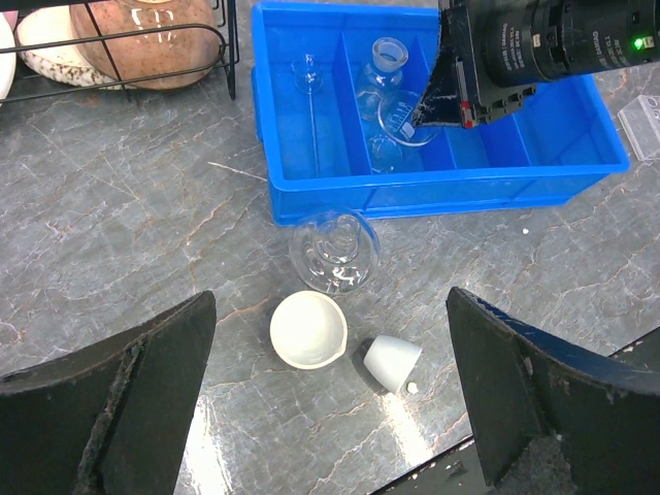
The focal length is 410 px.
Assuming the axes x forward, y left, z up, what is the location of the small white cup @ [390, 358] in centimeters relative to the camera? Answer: (32.9, -4.5, -8.9)
